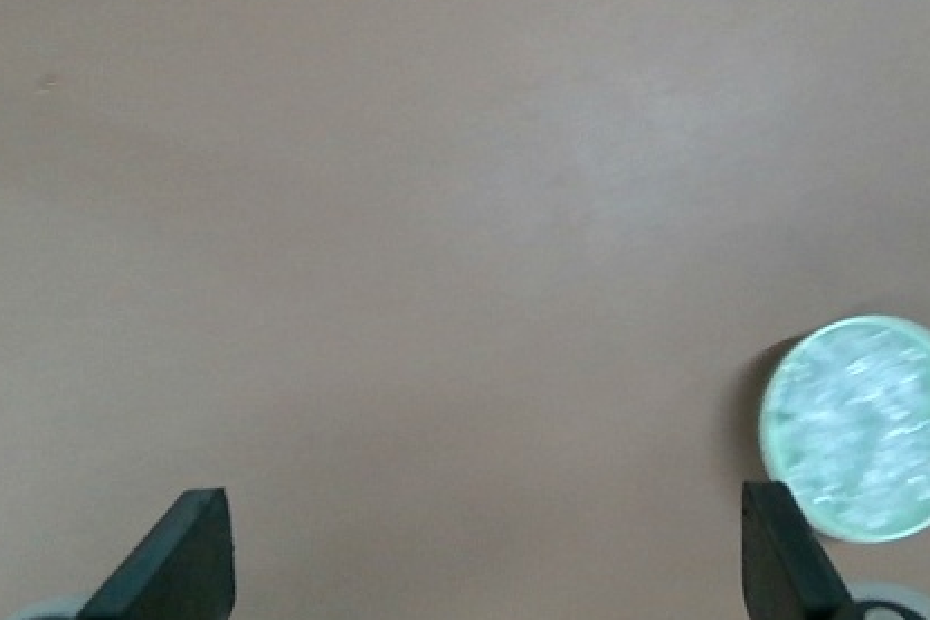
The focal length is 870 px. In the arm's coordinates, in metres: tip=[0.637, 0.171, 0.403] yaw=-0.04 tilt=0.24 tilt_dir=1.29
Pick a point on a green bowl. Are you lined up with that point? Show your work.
Green bowl: pixel (870, 415)
Going straight down, the gripper lands at: (488, 351)
Error right in the picture ≈ 0.238 m
Error up in the picture ≈ -0.042 m
Picture right, in the arm's axes = (cos(yaw), sin(yaw)) = (cos(-0.04), sin(-0.04)) = (0.999, -0.040)
Picture up, in the arm's axes = (-sin(yaw), cos(yaw)) = (0.040, 0.999)
Move = error right · picture right + error up · picture up = 0.238 · (0.999, -0.040) + (-0.042) · (0.040, 0.999) = (0.236, -0.051) m
New position = tip + move = (0.637, 0.171) + (0.236, -0.051) = (0.873, 0.120) m
Distance to move = √(0.236² + (-0.051)²) = 0.241 m
Lined up (within 0.02 m)? 0.241 ≥ 0.02, so no
